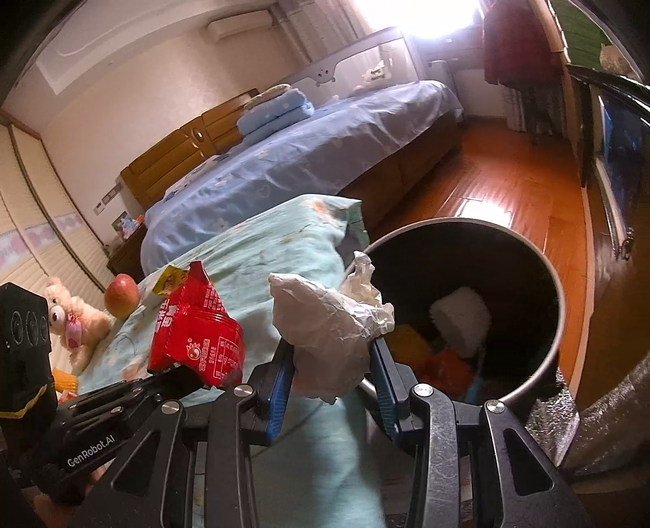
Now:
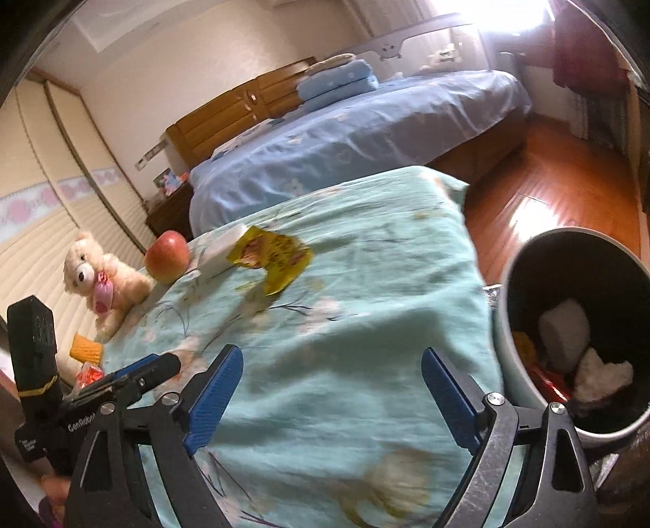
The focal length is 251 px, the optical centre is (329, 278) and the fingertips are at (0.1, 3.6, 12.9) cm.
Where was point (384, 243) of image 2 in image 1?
[255, 267]
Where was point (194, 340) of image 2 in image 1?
[140, 356]
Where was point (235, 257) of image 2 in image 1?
[158, 290]
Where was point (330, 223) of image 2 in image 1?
[229, 255]
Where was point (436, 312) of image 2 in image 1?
[267, 311]
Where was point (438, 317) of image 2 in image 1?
[266, 314]
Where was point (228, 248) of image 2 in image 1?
[154, 284]
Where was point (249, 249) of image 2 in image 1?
[167, 283]
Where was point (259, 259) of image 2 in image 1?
[173, 290]
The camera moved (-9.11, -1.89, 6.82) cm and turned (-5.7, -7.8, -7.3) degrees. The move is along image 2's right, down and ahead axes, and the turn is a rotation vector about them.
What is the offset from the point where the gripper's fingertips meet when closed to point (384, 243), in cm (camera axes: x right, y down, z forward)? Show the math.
Same point in image 1: (255, 267)
Lens distortion: small
With the camera's turn undone = (255, 267) rotated by (5.7, 7.8, 7.3) degrees = (294, 235)
Shift in x = 294 - 384 = -90 px
Pixels from centre = 294 - 329 = -35 px
Depth = (focal length * move right - pixels from centre * move ahead) / shift = (251 * (-9.11) - (-35) * 6.82) / (-90) = (-2286.61 - (-238.7)) / (-90) = -2047.91 / (-90) = 22.8 cm
Right of the camera: about 5.1 cm
Down from the camera: about -3.3 cm
Offset = (right, down, depth) - fingertips = (5.1, -3.3, 22.8) - (0.1, 3.6, 12.9) = (5.0, -6.9, 9.9) cm
Between the fingers? no
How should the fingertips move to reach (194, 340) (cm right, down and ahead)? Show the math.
Same point in image 1: (140, 356)
Lens distortion: too large to triangulate
Estimated depth: about 24.4 cm
Right of the camera: about -14.9 cm
Down from the camera: about 6.8 cm
Offset = (right, down, depth) - fingertips = (-14.9, 6.8, 24.4) - (0.1, 3.6, 12.9) = (-15.0, 3.2, 11.5) cm
Between the fingers? no
